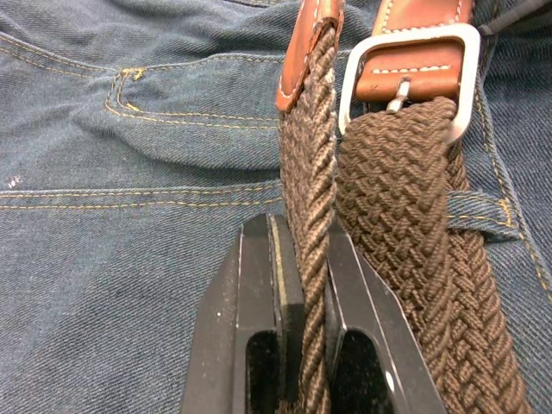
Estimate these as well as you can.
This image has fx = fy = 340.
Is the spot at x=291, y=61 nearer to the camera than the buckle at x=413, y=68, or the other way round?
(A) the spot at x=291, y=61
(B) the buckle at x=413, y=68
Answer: A
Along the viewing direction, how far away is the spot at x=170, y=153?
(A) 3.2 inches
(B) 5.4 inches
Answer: B
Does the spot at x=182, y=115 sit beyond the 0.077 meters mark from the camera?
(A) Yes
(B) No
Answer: A
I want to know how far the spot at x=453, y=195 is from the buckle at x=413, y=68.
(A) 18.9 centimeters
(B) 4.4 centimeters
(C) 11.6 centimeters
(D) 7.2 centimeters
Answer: B
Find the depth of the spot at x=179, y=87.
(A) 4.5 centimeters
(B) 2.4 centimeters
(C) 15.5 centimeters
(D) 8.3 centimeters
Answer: C
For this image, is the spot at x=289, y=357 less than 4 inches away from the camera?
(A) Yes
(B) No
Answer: A
